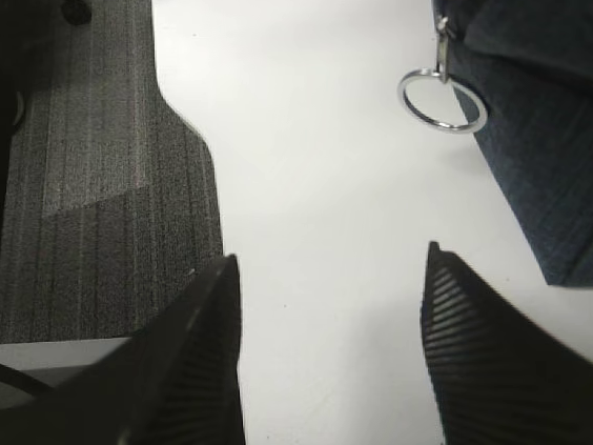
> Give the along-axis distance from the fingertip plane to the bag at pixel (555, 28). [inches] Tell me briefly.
0.5 in forward.
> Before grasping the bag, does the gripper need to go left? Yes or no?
no
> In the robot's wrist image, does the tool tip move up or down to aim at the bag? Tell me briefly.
It's up.
